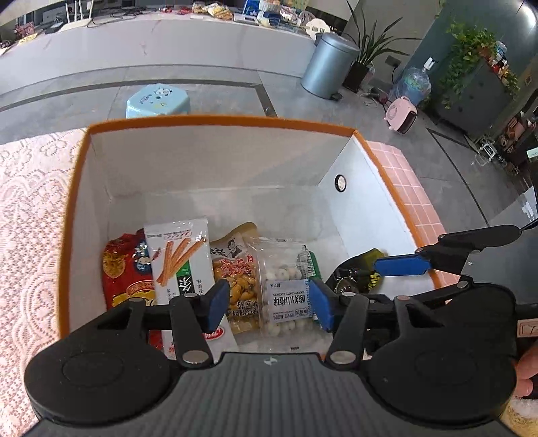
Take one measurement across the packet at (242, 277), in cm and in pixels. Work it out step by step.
True size ~ 4.0 cm
Edge pixels: (215, 278), (257, 277)
Size in the image = sqrt((257 - 215)**2 + (278 - 277)**2) = 42 px
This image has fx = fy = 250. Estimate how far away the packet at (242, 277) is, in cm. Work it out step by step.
Depth = focal length * true size / size in the image = 250 * 4.0 / 42 = 23.8 cm
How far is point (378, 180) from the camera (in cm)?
26.0
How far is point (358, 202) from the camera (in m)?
0.293
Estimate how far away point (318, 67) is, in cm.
124.4
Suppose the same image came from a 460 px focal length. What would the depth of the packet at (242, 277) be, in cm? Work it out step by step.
Depth = focal length * true size / size in the image = 460 * 4.0 / 42 = 43.8 cm
